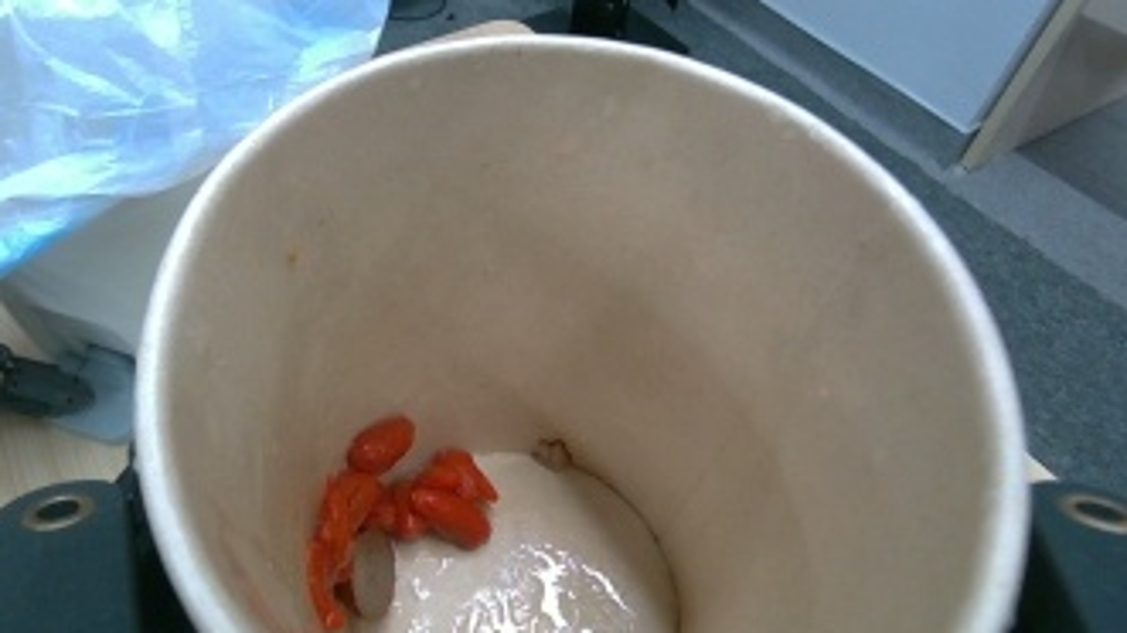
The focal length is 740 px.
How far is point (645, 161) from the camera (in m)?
0.098
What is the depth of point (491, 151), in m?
0.100
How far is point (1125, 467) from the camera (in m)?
1.044
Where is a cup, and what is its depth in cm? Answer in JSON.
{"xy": [539, 239], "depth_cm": 11.8}
